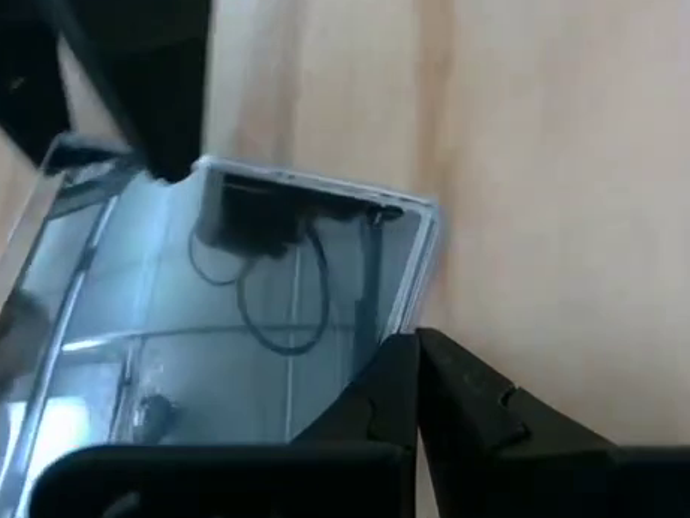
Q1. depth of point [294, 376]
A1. 124 millimetres

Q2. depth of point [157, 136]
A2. 104 millimetres

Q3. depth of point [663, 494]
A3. 34 millimetres

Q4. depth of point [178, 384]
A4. 133 millimetres

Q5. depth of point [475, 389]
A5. 73 millimetres

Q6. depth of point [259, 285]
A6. 130 millimetres

